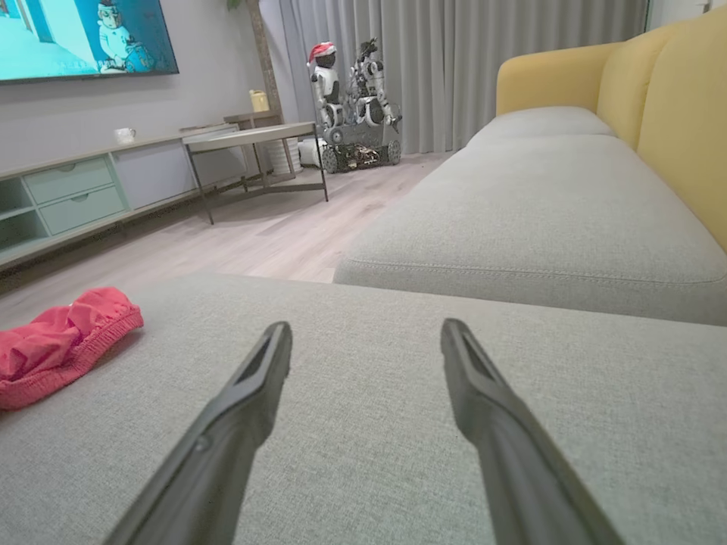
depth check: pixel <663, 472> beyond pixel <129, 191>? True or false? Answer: false
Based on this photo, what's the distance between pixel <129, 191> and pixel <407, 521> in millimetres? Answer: roughly 2409 mm
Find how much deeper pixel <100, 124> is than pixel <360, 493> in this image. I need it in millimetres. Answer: roughly 2021 mm
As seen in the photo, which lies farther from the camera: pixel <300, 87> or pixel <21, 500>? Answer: pixel <300, 87>
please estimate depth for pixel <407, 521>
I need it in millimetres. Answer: roughly 165 mm
